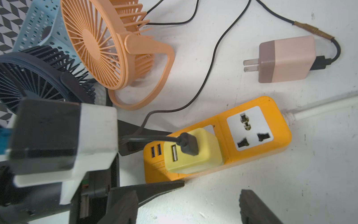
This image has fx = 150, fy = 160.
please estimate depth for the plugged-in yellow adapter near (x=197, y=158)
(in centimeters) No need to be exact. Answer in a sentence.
The camera is separated from the plugged-in yellow adapter near (x=197, y=158) by 12cm.

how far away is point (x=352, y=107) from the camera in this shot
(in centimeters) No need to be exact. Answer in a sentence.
Point (x=352, y=107) has a depth from the camera of 14cm.

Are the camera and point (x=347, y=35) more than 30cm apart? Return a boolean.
False

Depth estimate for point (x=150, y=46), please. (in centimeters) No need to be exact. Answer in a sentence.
Point (x=150, y=46) appears at a camera distance of 20cm.

